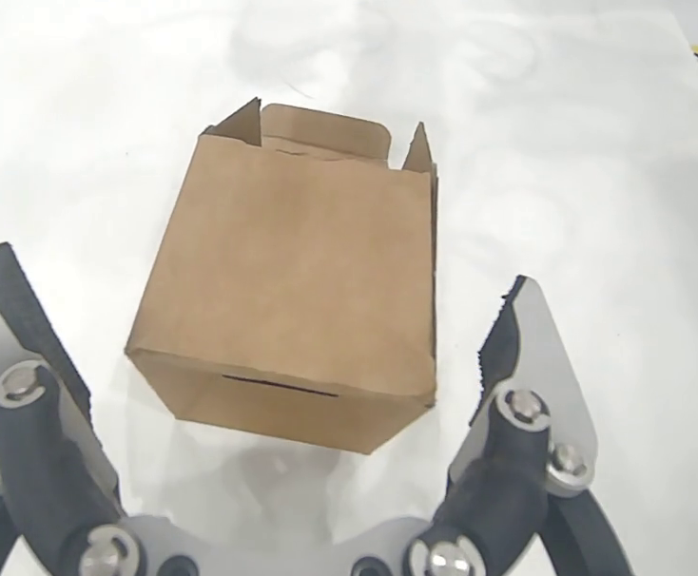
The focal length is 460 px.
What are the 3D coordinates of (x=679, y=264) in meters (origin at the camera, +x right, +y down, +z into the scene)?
(0.180, -0.013, 0.269)

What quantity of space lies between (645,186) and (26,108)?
1.249 feet

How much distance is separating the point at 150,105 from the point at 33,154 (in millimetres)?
74

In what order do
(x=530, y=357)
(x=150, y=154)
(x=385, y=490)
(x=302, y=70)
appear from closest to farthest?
(x=530, y=357) < (x=385, y=490) < (x=150, y=154) < (x=302, y=70)

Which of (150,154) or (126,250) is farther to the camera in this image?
(150,154)

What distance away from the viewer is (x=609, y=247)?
0.266 meters

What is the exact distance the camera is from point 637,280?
0.258 meters

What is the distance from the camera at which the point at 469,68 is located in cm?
32.2

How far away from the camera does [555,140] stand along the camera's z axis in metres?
0.301

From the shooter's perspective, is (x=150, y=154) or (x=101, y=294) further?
(x=150, y=154)

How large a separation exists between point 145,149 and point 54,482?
0.224m

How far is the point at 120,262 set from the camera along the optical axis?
208 mm

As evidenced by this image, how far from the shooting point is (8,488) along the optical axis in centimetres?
5.9

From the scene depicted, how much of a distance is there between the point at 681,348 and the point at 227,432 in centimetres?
22.2

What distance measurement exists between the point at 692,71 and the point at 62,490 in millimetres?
475

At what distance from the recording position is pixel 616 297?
251mm

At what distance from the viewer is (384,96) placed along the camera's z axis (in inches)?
11.57

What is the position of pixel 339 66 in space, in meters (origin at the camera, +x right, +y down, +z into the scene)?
(-0.006, -0.151, 0.301)

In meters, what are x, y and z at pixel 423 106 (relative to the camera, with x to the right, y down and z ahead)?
(0.048, -0.117, 0.296)

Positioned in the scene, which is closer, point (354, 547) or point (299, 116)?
point (354, 547)

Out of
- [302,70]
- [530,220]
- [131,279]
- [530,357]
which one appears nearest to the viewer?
[530,357]

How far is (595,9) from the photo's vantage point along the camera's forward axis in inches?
15.24

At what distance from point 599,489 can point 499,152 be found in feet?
0.612
